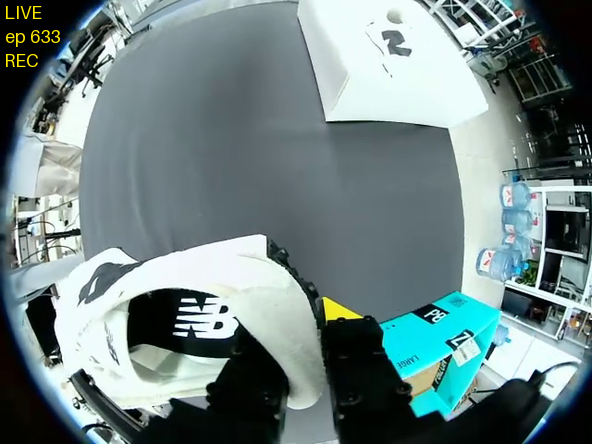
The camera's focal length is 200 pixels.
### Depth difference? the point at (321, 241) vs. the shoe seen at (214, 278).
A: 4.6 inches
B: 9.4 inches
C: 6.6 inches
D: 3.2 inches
B

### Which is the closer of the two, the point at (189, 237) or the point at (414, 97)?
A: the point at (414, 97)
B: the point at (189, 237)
A

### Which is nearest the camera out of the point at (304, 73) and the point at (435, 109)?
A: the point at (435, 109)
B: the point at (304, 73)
A

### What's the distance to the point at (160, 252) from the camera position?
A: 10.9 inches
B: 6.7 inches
A

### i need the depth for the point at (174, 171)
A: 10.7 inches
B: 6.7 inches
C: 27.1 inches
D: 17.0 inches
A

